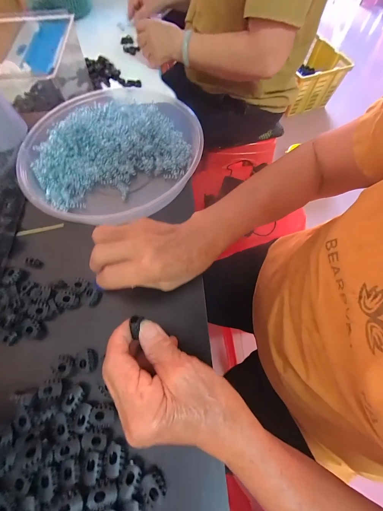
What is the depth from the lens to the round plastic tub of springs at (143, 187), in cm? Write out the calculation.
Opposite edges: (17, 153), (202, 153)
True size parallel to the image plane ≈ 25.7 cm
Apparent size = 202 − 17 = 185 px
Focal length ≈ 220 px
Distance from the camera = focal length × true size / apparent size = 220 × 25.7 / 185 = 30.6 cm
